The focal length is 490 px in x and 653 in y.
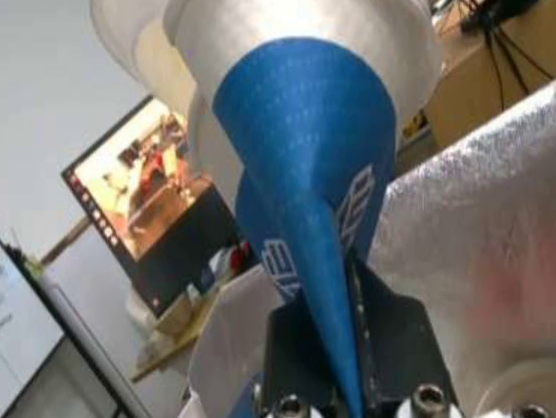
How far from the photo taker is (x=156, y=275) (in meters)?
1.258

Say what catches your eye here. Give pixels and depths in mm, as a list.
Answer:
- flattened cup (309, 149): 117 mm

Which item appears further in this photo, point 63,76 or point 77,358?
point 63,76

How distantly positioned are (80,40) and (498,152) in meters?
3.734

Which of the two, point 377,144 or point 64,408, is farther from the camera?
point 64,408

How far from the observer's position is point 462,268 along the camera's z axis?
0.955 feet

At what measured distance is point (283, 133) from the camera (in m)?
0.117

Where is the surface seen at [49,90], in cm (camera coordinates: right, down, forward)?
(-144.3, -55.7, 317.8)

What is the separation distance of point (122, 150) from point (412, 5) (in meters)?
1.192

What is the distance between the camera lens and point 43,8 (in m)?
3.392

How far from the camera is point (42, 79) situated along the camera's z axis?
3.165 meters

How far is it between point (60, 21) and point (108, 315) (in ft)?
5.442

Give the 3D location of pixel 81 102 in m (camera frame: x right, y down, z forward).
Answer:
(-1.317, -0.531, 3.369)

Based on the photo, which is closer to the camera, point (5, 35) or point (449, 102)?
point (449, 102)

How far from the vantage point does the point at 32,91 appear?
10.046 ft

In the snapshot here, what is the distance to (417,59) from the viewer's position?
0.137m

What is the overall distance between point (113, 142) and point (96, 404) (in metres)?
2.039

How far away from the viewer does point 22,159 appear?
2.846m
